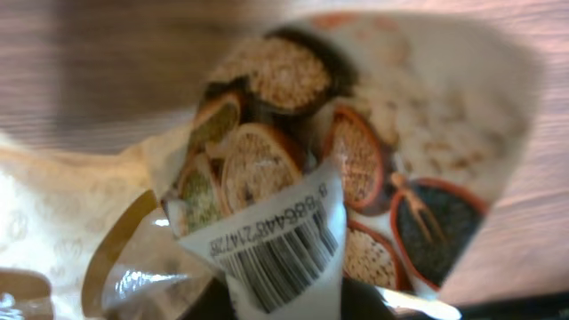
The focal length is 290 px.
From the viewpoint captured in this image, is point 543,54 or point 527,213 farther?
point 527,213

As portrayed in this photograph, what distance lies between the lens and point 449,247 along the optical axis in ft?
0.881

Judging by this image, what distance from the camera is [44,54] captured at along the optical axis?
13.3cm

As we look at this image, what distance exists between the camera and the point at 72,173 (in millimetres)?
174

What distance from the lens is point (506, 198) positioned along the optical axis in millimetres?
232

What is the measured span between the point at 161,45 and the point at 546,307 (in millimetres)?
495

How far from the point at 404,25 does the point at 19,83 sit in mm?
190

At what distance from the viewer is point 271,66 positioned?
14.7cm

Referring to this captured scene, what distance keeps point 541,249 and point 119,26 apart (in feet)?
1.311

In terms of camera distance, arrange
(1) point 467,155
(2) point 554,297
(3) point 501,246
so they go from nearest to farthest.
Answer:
(1) point 467,155 → (3) point 501,246 → (2) point 554,297

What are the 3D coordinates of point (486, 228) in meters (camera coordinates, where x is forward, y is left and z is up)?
(0.256, -0.180, -0.060)

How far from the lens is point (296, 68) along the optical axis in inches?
5.84

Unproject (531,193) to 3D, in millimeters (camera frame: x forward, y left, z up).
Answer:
(230, -198, -26)

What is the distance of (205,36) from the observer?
0.442ft

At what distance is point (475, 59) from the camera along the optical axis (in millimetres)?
154

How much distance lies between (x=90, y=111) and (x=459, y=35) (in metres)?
0.196

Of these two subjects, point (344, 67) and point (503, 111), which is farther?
point (503, 111)

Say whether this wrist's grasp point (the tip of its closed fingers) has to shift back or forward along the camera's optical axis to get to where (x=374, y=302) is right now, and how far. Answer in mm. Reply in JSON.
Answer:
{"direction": "back", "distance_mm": 35}

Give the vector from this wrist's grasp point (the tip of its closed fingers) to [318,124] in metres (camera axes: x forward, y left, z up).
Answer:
(0.077, -0.021, 0.056)

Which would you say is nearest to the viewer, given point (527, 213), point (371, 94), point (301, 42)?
point (301, 42)

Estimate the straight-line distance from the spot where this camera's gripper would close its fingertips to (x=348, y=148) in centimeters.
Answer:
10.8

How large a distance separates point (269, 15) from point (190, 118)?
69 millimetres

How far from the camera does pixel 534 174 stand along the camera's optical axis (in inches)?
8.53

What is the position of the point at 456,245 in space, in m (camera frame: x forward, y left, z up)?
(0.269, -0.160, -0.079)

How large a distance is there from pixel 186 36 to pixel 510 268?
0.379 m

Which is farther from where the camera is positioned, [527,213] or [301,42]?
[527,213]

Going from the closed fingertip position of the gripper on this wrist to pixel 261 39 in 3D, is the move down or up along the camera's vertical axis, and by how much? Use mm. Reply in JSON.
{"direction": "up", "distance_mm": 92}
